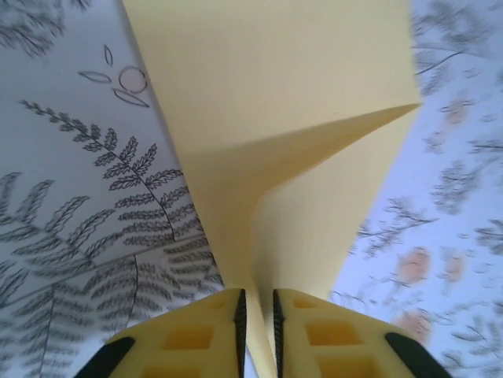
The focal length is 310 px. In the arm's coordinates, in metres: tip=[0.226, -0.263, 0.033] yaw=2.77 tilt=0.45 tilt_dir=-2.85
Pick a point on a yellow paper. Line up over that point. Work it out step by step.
Yellow paper: at (268, 86)
Where the gripper would land: (241, 276)
Error right in the image ≈ 0.010 m
Error up in the image ≈ 0.066 m
Image right, in the arm's axes = (cos(yaw), sin(yaw)) = (cos(2.77), sin(2.77)) = (-0.932, 0.363)
Image up, in the arm's axes = (-sin(yaw), cos(yaw)) = (-0.363, -0.932)
Move = error right × image right + error up × image up = 0.010 × (-0.932, 0.363) + 0.066 × (-0.363, -0.932) = (-0.033, -0.058) m
Goal = tip + move = (0.226, -0.263) + (-0.033, -0.058) = (0.193, -0.321) m
Distance to move = √((-0.033)² + (-0.058)²) = 0.067 m
Lined up before moving (within 0.02 m)? 0.067 ≥ 0.02, so no
